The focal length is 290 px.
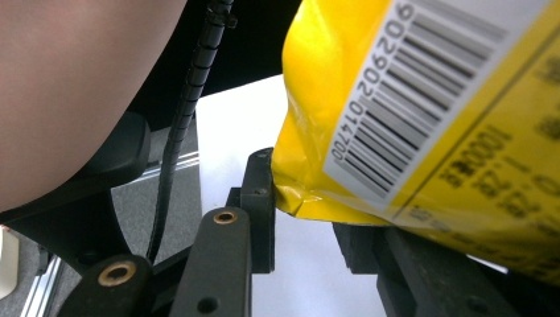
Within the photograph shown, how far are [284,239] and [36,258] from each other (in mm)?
1243

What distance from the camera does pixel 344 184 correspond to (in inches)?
2.63

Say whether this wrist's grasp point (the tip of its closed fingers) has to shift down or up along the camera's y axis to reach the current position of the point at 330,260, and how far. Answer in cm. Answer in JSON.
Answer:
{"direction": "down", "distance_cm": 6.6}

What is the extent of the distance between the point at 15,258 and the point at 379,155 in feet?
4.64

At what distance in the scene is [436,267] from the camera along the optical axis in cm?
5.6

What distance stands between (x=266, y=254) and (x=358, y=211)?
3.0cm

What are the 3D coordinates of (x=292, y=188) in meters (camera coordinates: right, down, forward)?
(0.004, 0.009, 0.084)

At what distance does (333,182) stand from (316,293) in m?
0.15

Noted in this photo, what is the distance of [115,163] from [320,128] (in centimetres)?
19.9

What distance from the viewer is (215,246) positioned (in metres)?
0.06

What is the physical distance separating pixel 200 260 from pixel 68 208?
0.835 feet

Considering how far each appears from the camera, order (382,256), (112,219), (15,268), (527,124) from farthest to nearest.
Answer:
(15,268)
(112,219)
(382,256)
(527,124)

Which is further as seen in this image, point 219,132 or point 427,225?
point 219,132

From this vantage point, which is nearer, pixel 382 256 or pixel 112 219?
pixel 382 256

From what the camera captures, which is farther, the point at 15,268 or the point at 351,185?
the point at 15,268

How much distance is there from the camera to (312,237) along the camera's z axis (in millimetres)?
216

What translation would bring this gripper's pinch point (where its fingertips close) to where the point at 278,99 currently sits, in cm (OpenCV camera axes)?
(-1.0, -7.4, 21.9)

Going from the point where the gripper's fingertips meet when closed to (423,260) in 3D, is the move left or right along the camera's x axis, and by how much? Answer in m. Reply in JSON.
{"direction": "right", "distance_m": 0.021}

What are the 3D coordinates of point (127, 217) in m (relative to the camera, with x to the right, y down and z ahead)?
(-0.585, 0.228, 1.101)

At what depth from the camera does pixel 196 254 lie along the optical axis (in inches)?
2.38

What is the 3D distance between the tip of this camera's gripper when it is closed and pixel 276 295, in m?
0.12

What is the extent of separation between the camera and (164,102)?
1.18m

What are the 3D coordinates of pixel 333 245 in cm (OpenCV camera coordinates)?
(3.9, 6.3, 20.9)

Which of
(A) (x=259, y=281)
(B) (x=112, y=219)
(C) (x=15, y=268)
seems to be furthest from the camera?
(C) (x=15, y=268)

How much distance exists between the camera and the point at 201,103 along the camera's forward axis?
1.150 feet

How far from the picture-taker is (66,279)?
0.98 metres

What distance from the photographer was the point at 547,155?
0.05m
